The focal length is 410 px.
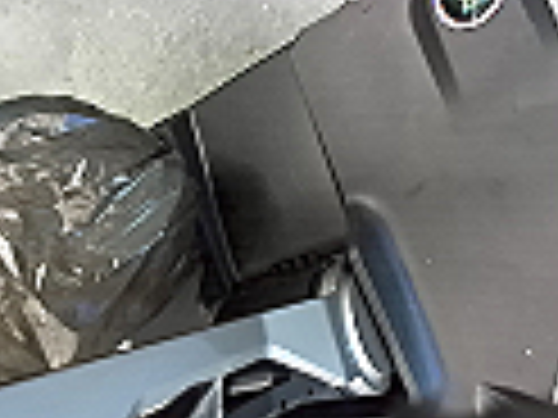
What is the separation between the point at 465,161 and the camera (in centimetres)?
36.2

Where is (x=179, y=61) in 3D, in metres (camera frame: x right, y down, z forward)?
(-0.192, -0.285, 0.798)

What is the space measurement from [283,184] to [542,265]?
0.915 feet

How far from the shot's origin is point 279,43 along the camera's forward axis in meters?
0.705

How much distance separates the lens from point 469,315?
1.226 ft

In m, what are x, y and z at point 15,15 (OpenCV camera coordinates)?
(-0.596, -0.439, 0.951)

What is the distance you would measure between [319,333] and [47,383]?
21.8 centimetres

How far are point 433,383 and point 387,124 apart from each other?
25.3 cm

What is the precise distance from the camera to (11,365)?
0.313 m

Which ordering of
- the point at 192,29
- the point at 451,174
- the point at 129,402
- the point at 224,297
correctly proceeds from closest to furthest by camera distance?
the point at 129,402
the point at 451,174
the point at 224,297
the point at 192,29

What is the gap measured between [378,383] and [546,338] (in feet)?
0.494

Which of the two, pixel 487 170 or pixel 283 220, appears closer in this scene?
pixel 487 170

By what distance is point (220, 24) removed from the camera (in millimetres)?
743

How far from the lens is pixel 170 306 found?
43.2 cm

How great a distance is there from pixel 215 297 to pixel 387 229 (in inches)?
8.80

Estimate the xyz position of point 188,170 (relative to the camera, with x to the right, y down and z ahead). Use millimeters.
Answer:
(-119, -51, 544)

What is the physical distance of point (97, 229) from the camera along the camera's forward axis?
346 millimetres

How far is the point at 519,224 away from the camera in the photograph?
34.9 centimetres

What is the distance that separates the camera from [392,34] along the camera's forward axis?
37.6 centimetres

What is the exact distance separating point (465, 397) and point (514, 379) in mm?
48

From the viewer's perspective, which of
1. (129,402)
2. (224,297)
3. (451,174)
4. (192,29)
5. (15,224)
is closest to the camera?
(129,402)

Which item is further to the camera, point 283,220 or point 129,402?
point 283,220
